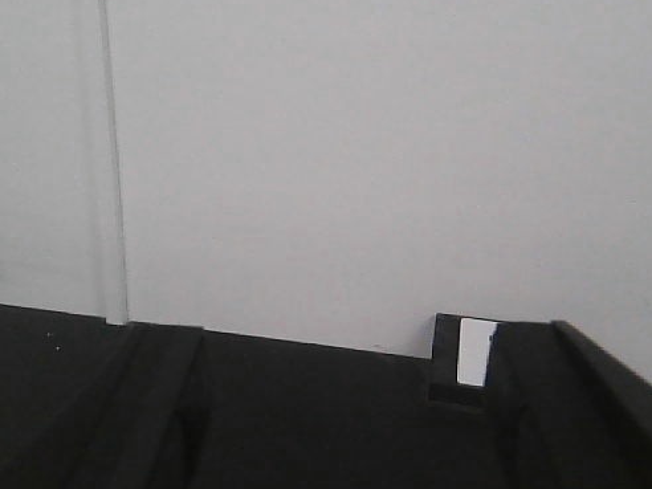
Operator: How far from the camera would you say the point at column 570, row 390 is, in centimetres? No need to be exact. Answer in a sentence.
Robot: In camera coordinates, the point at column 570, row 390 has a depth of 10 cm.
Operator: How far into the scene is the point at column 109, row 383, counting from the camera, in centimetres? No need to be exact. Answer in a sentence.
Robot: The camera sees the point at column 109, row 383 at a depth of 10 cm.
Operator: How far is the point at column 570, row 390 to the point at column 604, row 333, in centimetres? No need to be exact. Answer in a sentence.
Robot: Taking depth into account, the point at column 570, row 390 and the point at column 604, row 333 are 77 cm apart.
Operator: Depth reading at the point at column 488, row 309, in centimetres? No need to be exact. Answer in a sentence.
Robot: The z-distance from the camera to the point at column 488, row 309 is 82 cm.
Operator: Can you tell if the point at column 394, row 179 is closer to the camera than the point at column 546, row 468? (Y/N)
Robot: N
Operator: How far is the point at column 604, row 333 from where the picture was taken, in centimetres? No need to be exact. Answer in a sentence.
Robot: Looking through the camera, the point at column 604, row 333 is about 80 cm away.
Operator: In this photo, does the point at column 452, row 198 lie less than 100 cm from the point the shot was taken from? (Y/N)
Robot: Y
